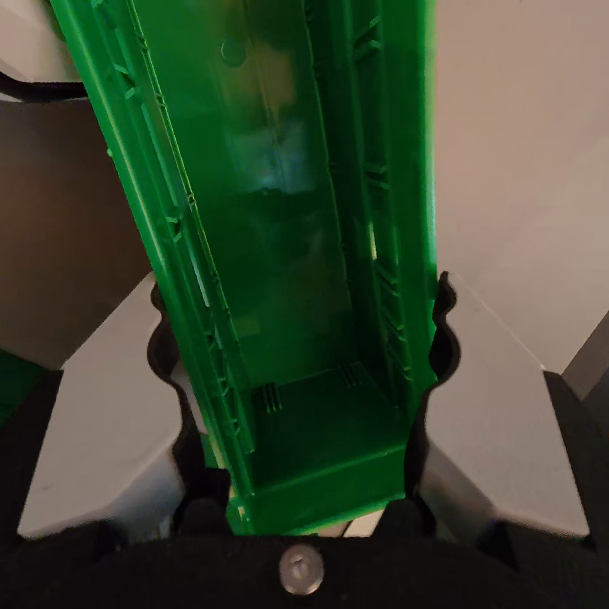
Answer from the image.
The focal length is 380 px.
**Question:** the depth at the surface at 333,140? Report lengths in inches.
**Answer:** ~7.1 in.

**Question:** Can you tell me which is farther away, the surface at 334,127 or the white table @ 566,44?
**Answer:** The white table @ 566,44.

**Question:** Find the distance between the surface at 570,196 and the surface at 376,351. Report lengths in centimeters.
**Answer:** ~20.8 cm.

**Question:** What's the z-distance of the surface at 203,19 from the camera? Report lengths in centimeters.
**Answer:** ~15.9 cm.

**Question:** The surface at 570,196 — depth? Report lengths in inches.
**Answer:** ~11.3 in.

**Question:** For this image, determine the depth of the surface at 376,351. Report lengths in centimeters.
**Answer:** ~21.1 cm.

